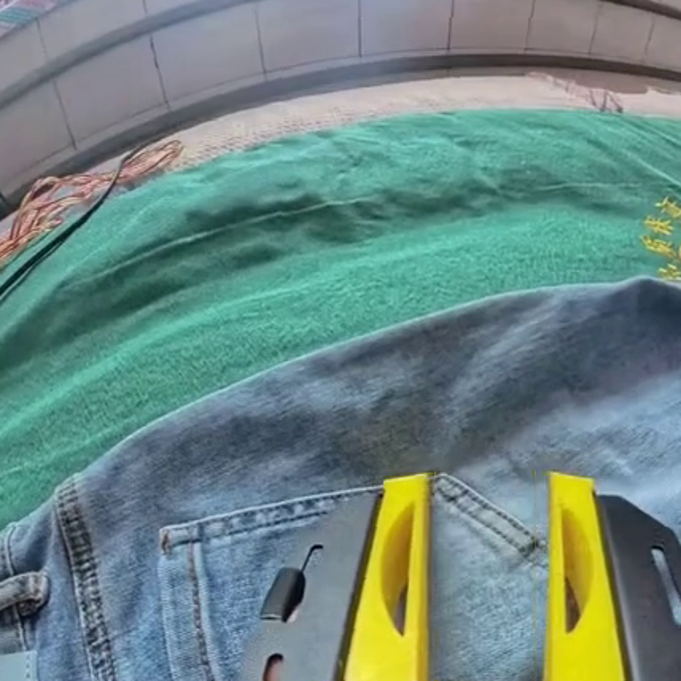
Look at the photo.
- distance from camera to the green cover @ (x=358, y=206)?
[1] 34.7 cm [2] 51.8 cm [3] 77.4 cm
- 2
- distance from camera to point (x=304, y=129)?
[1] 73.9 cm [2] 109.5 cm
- 1
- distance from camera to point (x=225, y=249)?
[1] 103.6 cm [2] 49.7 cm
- 2
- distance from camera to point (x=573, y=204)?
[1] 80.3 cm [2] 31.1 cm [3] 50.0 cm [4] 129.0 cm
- 3
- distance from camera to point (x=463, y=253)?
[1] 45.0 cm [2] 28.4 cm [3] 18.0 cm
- 1
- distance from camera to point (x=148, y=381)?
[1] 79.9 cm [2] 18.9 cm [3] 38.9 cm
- 3
